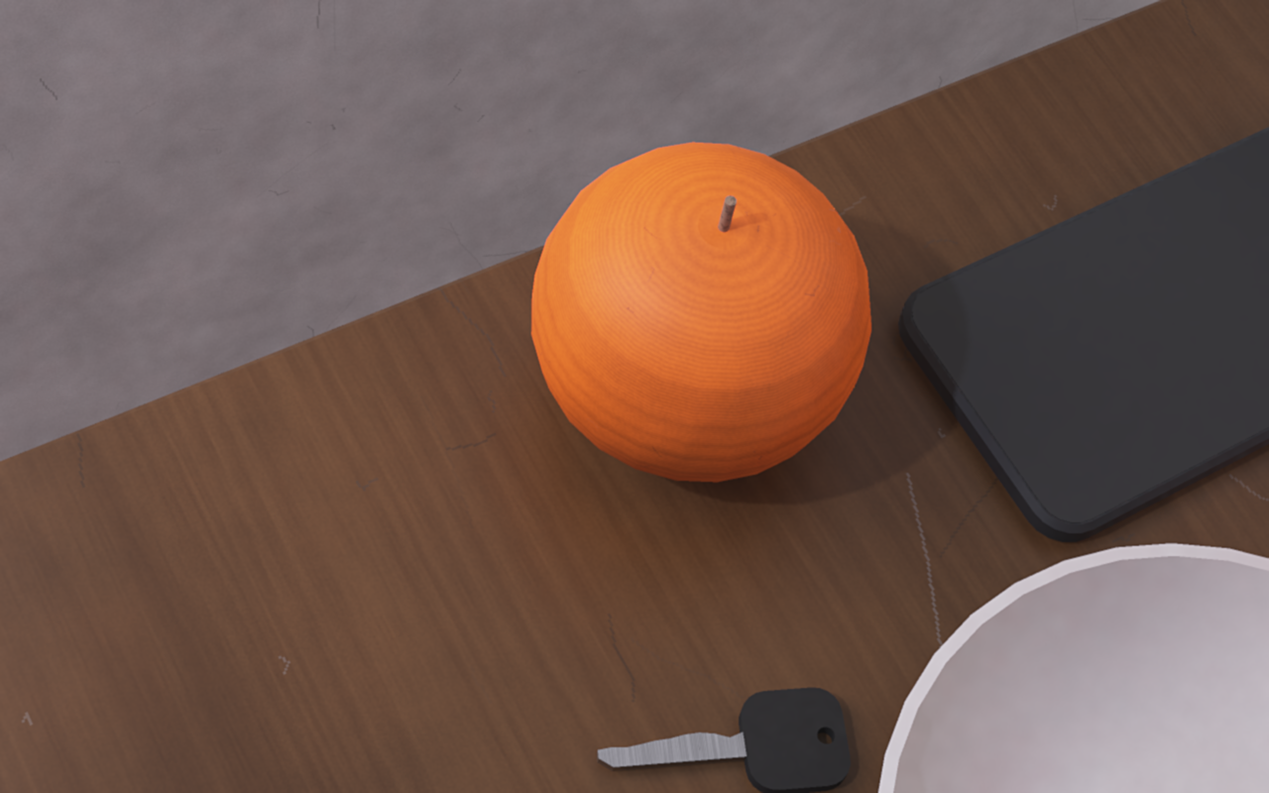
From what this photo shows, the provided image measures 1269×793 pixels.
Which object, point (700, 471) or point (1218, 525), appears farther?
point (1218, 525)

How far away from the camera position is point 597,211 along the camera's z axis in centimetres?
47.4

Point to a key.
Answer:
[761,743]

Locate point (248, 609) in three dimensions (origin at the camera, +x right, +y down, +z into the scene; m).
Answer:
(-0.086, 0.047, 0.486)

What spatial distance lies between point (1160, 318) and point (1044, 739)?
0.117 metres

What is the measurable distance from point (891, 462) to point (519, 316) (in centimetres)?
9.6

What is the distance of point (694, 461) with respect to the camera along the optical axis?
1.562 ft

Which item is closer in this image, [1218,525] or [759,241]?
[759,241]

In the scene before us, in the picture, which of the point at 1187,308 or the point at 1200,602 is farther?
the point at 1187,308

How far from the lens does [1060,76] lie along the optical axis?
1.917 ft

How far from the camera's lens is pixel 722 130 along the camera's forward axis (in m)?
1.058

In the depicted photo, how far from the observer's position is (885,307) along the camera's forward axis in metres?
0.543

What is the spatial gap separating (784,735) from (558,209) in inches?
23.14

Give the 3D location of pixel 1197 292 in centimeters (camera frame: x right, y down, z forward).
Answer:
(14.0, -2.6, 54.5)

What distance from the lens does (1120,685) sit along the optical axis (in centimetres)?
49.1

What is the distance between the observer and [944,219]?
0.558m

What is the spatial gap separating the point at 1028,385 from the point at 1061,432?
0.047ft

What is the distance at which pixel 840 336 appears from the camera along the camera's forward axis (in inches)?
18.55
